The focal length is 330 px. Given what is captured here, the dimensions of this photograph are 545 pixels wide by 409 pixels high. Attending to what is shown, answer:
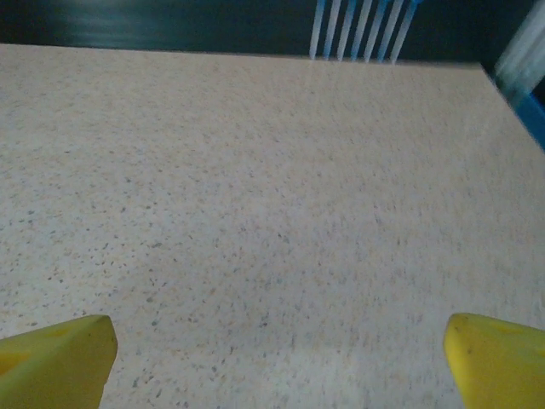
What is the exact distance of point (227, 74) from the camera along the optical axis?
1.322 feet

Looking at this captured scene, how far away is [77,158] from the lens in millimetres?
305

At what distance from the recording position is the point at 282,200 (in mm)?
295

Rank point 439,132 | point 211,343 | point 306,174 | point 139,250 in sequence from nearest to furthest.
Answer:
point 211,343
point 139,250
point 306,174
point 439,132

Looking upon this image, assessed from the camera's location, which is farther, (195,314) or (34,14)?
(34,14)

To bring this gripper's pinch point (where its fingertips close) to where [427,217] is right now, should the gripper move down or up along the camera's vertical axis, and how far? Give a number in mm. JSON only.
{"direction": "up", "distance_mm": 26}

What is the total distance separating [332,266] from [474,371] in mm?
180

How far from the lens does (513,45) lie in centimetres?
44.1

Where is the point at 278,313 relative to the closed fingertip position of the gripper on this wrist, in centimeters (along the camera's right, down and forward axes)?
(0.2, 3.9, 14.2)

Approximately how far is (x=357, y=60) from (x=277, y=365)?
1.314 feet

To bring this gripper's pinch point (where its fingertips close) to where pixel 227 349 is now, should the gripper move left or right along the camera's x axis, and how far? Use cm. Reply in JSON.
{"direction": "left", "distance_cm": 3.1}

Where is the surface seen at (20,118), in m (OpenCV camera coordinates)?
(-0.253, -0.089, 0.330)

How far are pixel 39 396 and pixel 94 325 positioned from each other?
2.0 cm

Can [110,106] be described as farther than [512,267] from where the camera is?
Yes

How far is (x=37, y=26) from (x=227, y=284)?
1.329 feet

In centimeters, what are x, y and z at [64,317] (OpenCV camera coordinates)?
(-14.0, 7.3, 22.1)

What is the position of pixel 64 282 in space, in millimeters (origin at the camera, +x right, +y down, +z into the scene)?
(-149, 53, 235)

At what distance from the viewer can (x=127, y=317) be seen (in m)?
0.225

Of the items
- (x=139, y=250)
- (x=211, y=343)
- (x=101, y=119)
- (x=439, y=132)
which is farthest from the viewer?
(x=439, y=132)

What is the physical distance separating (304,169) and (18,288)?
0.802 ft

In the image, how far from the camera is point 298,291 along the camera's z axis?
24.5 centimetres

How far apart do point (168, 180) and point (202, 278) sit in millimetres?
102

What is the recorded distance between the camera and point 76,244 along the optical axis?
0.830 feet

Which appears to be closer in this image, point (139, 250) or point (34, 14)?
point (139, 250)

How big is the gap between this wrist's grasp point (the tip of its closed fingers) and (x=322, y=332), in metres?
0.149

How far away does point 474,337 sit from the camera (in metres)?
0.080

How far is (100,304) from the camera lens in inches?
8.98
